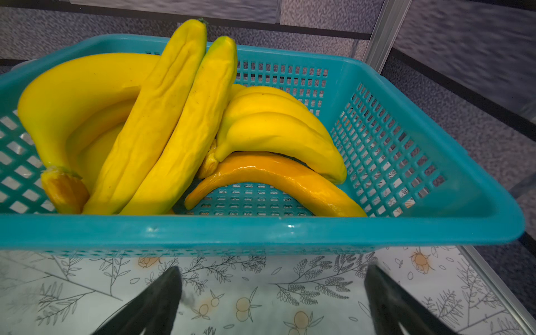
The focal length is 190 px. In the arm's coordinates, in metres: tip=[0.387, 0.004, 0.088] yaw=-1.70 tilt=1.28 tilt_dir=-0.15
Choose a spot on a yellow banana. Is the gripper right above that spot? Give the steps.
Yellow banana: at (170, 177)
Spot straight below the gripper: (263, 313)
Offset right in the image ≈ -0.087 m
Offset up in the image ≈ 0.076 m
Image right, in the arm's axes = (cos(yaw), sin(yaw)) = (cos(-1.70), sin(-1.70)) = (-0.129, -0.992)
Image up, in the arm's axes = (-sin(yaw), cos(yaw)) = (0.992, -0.129)
Move = offset right * image right + offset up * image up = -0.087 * (-0.129, -0.992) + 0.076 * (0.992, -0.129) = (0.087, 0.076) m
New position = tip + move = (0.387, 0.004) + (0.087, 0.076) = (0.474, 0.080) m
Distance to move = sqrt(0.087^2 + 0.076^2) = 0.116 m
Lined up (within 0.02 m)? 0.116 >= 0.02, so no
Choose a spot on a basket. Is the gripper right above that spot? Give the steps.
Basket: at (416, 178)
Spot straight below the gripper: (263, 313)
Offset right in the image ≈ 0.124 m
Offset up in the image ≈ 0.079 m
Image right, in the arm's axes = (cos(yaw), sin(yaw)) = (cos(-1.70), sin(-1.70)) = (-0.129, -0.992)
Image up, in the arm's axes = (-sin(yaw), cos(yaw)) = (0.992, -0.129)
Move = offset right * image right + offset up * image up = 0.124 * (-0.129, -0.992) + 0.079 * (0.992, -0.129) = (0.062, -0.133) m
New position = tip + move = (0.387, 0.004) + (0.062, -0.133) = (0.449, -0.129) m
Distance to move = sqrt(0.062^2 + (-0.133)^2) = 0.147 m
Lined up (within 0.02 m)? 0.147 >= 0.02, so no
